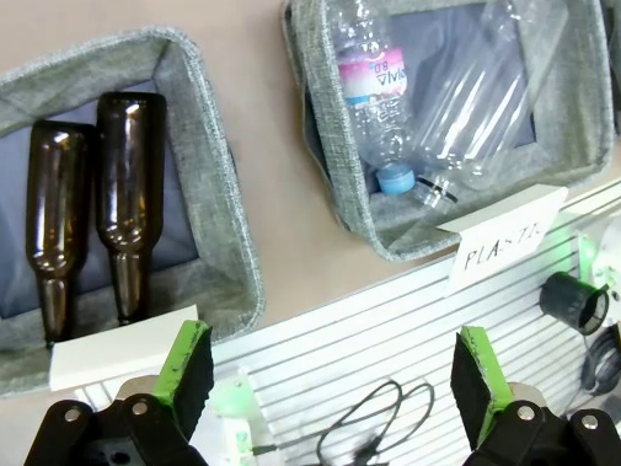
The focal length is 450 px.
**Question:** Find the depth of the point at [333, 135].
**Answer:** I'd estimate 12.3 inches.

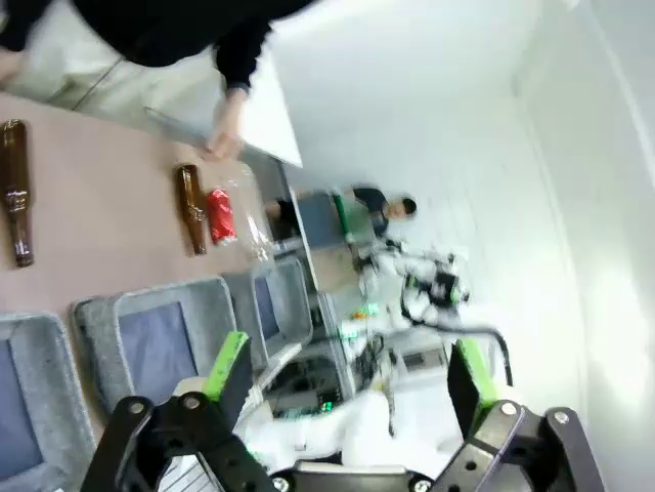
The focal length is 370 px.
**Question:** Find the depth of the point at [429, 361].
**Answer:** I'd estimate 108.6 inches.

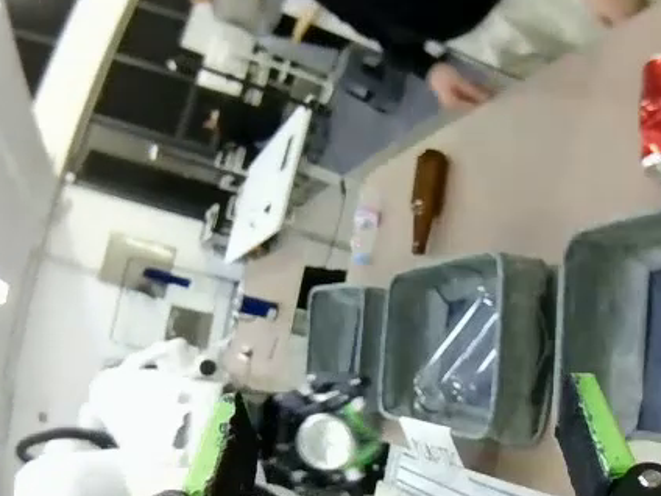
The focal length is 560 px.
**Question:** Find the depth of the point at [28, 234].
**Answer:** I'd estimate 185.7 inches.

